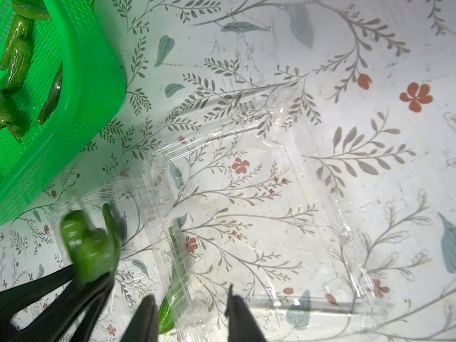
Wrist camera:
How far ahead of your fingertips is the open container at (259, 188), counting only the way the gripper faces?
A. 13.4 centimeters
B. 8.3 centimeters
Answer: A
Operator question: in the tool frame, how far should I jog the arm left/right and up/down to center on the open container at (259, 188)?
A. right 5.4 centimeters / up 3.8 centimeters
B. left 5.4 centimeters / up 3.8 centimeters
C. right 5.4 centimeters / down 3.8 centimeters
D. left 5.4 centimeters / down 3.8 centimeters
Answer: C
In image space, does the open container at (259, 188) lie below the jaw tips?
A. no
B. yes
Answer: A
